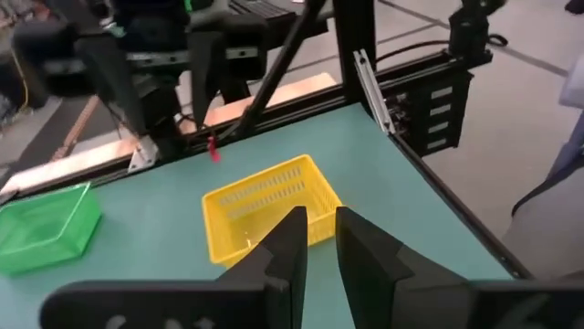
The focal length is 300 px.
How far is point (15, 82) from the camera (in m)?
3.147
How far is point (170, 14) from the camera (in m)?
0.239
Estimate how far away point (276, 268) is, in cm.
6.2
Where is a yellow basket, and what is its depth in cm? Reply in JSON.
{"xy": [269, 206], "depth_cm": 41.2}
